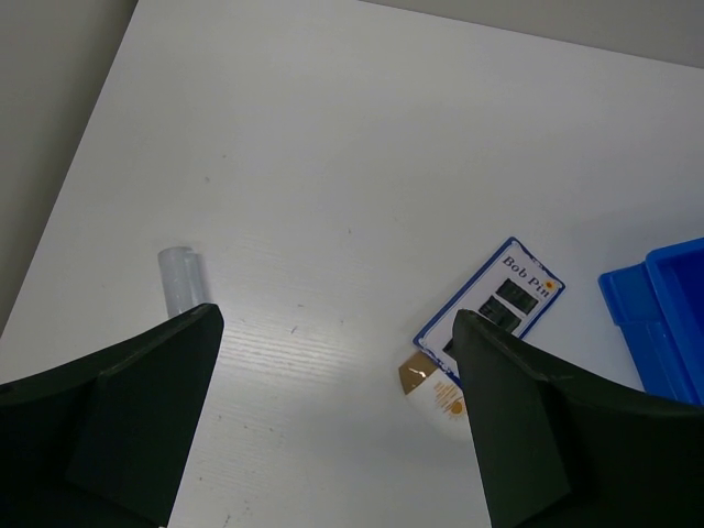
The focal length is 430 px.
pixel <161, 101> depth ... 50.1 cm
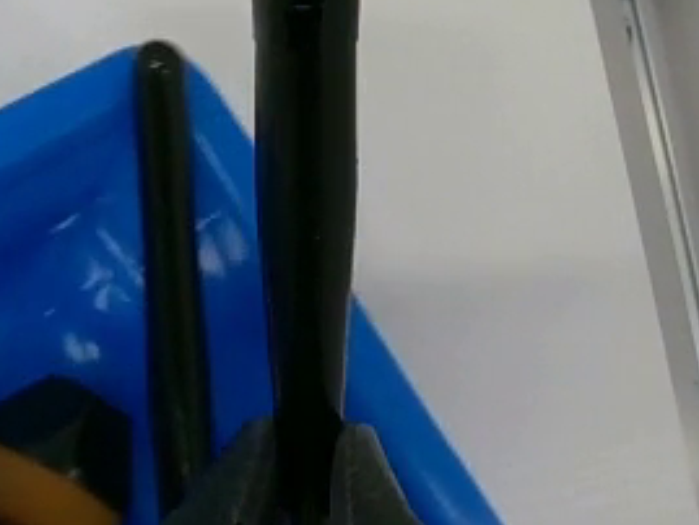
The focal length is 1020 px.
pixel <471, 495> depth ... 21.4 cm
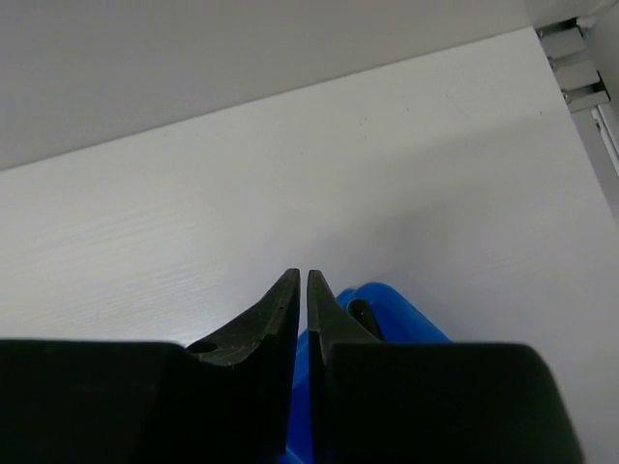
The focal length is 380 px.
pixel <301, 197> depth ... 26.4 cm
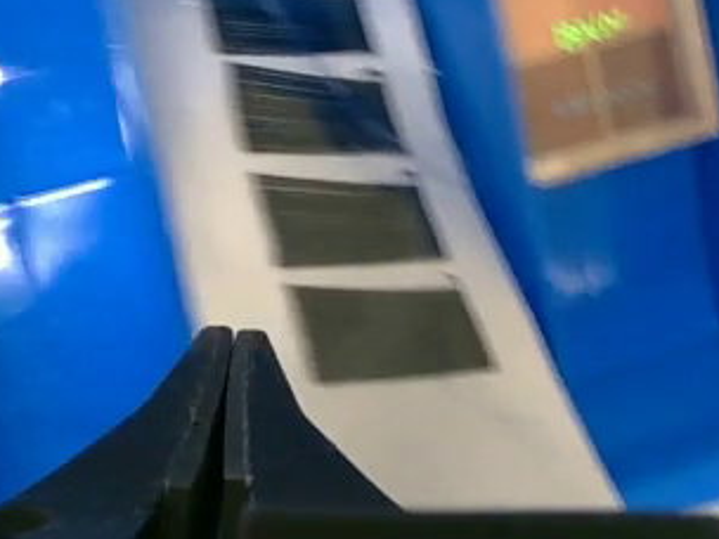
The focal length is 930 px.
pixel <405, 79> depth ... 24.9 cm
